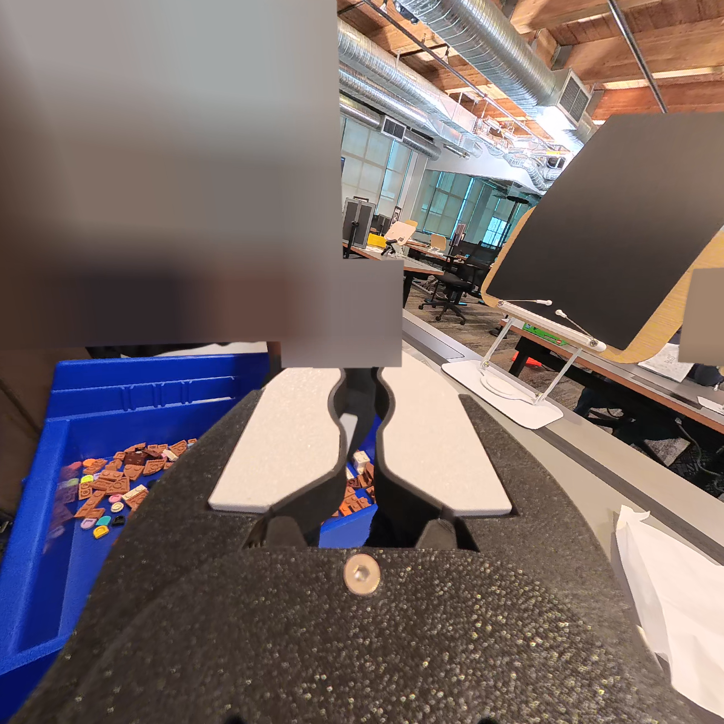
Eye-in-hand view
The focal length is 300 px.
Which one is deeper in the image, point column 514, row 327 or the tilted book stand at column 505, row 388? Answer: point column 514, row 327
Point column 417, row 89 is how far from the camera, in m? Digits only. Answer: 4.806
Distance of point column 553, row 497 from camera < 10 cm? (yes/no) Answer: Yes
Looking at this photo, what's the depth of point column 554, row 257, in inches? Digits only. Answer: 24.1
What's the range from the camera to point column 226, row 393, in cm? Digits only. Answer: 33.2
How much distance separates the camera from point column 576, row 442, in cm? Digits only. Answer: 54.2
